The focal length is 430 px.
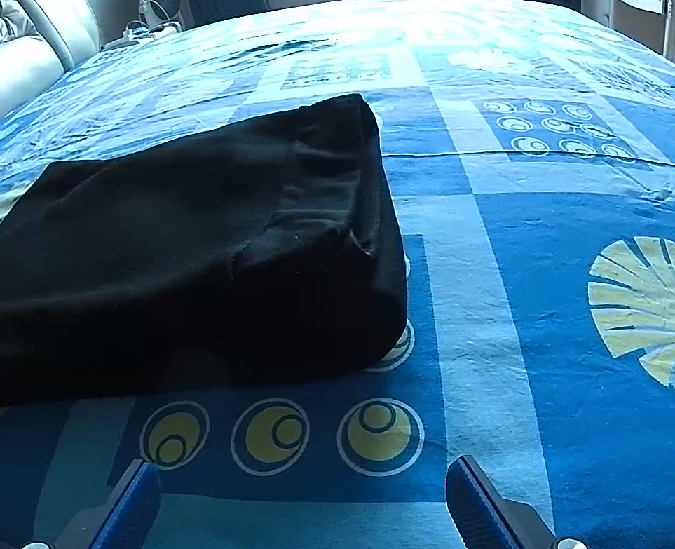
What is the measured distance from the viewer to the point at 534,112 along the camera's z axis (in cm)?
38.6

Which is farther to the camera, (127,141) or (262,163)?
(127,141)

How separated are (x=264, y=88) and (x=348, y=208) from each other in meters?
0.417

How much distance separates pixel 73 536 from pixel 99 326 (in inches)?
4.38

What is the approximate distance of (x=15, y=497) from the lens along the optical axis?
0.145 meters

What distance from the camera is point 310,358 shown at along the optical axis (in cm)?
17.5

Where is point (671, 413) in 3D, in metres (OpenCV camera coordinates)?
(0.153, 0.053, 0.143)

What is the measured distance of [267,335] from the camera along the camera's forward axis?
16.7 cm

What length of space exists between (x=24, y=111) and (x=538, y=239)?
1336 millimetres

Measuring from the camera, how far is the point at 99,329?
161 millimetres

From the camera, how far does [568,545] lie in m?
0.066

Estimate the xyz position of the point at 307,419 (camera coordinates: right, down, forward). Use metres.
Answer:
(-0.012, 0.059, 0.169)

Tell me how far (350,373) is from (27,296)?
0.176 meters

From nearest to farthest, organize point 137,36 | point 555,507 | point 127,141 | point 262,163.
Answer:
point 555,507
point 262,163
point 127,141
point 137,36

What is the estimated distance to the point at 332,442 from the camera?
0.159 metres

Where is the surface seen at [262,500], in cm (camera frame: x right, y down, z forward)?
(-2.7, 8.3, 14.2)

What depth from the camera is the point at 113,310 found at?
0.533ft

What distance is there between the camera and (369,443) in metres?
0.157

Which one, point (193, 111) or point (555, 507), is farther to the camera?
point (193, 111)

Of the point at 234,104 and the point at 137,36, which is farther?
the point at 137,36

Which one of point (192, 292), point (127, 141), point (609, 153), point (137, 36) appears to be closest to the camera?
point (192, 292)

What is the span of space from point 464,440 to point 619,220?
201 mm

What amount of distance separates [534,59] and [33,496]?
0.751m
